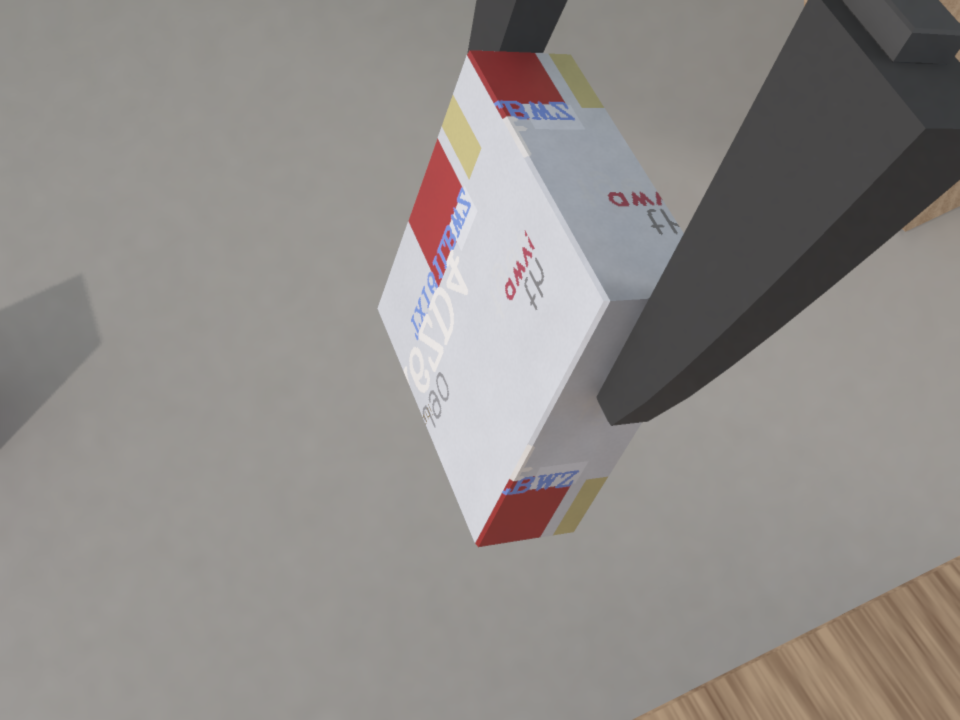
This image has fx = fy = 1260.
- Looking at this photo, would you say the spot at pixel (638, 46) is nearer to the camera than the box at (524, 291)? (Y/N)
= N
- Could you check if the spot at pixel (439, 238) is closer to the camera than 12 centimeters? (Y/N)
= N
- Which has the larger distance to the camera, the spot at pixel (890, 545) or the spot at pixel (655, 340)?
= spot at pixel (890, 545)
